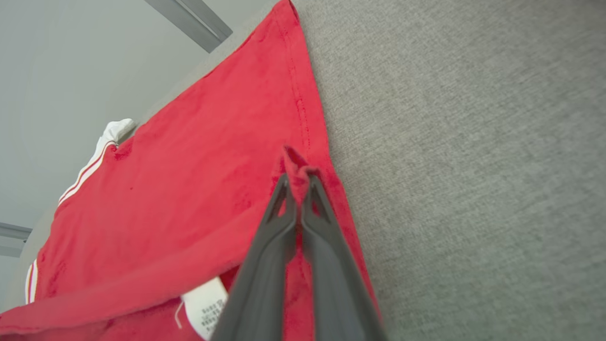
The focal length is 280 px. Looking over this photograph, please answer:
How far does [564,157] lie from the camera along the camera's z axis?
100mm

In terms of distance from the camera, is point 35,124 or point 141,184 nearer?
point 141,184

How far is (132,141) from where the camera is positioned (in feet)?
0.991

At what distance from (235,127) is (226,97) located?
44 mm

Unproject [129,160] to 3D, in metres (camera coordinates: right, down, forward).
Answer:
(-0.187, -0.011, 0.288)

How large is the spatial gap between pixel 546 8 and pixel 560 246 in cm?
10.3

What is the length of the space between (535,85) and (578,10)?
0.040 meters

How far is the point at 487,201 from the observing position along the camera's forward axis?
0.108 m

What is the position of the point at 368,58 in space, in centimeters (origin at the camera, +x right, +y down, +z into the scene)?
(3.9, -6.6, 16.3)

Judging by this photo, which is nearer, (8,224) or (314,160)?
(314,160)

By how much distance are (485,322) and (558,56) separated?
10.8cm

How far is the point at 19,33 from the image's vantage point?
47.2cm

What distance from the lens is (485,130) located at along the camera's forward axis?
11.7 centimetres

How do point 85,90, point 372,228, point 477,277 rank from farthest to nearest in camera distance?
point 85,90 > point 372,228 > point 477,277

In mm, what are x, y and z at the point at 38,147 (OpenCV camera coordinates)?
(-709, -60, 686)

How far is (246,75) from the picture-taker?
225 mm

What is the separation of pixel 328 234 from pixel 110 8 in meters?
0.643

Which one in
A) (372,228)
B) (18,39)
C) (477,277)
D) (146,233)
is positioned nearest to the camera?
(477,277)

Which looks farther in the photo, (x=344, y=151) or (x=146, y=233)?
(x=146, y=233)

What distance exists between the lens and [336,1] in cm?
20.3

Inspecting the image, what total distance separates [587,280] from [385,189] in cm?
7.1

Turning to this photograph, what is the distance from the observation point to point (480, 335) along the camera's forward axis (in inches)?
3.83

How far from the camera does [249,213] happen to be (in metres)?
0.157
